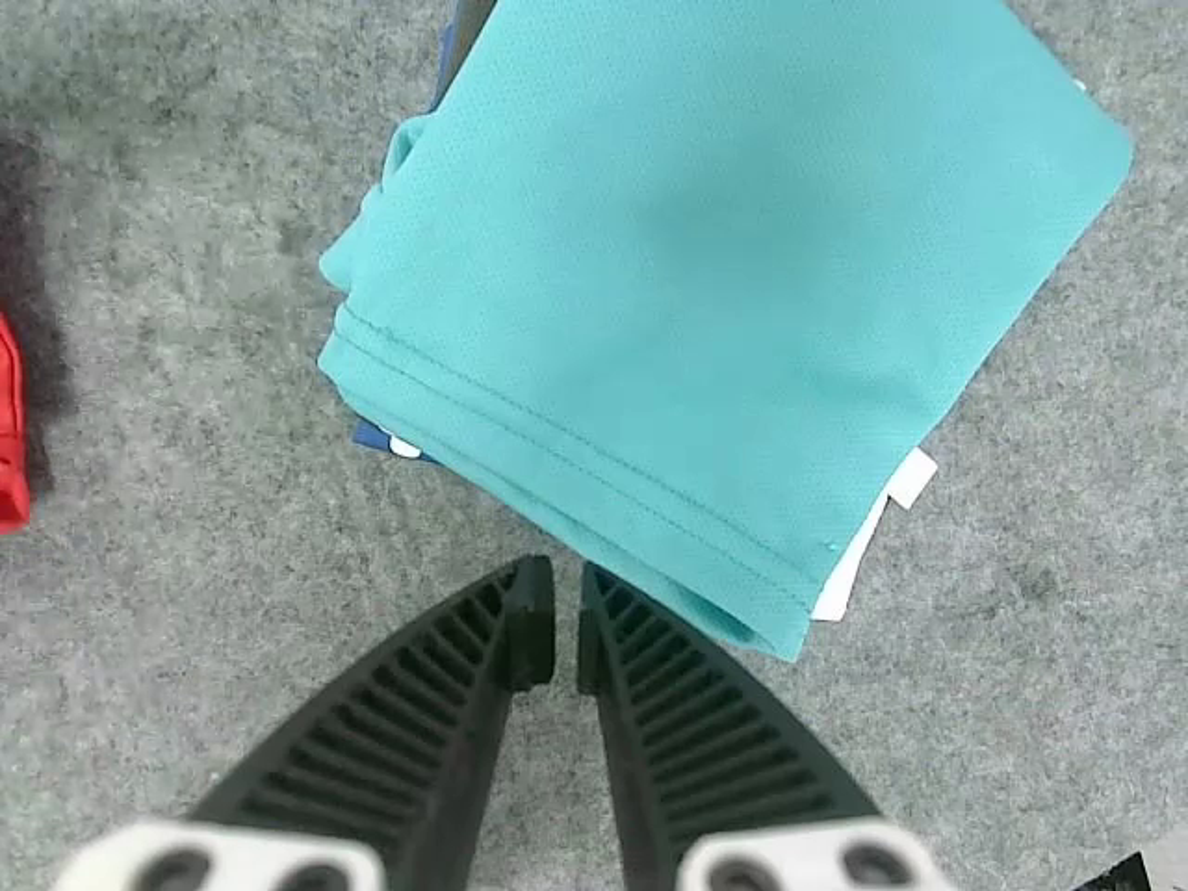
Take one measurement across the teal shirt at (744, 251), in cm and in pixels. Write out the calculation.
Physical size ≈ 14.0 cm
Edge pixels: (466, 60), (956, 398)
Apparent size = √((956 − 466)² + (398 − 60)²) = 595 px
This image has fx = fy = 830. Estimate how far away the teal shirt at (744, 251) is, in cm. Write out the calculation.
Depth = focal length × physical size ÷ apparent size = 830 × 14.0 ÷ 595 = 19.5 cm
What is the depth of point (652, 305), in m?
0.196
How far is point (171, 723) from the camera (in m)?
0.270
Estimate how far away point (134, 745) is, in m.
0.269
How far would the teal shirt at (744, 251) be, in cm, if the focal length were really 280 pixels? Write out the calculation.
Depth = focal length × physical size ÷ apparent size = 280 × 14.0 ÷ 595 = 6.6 cm
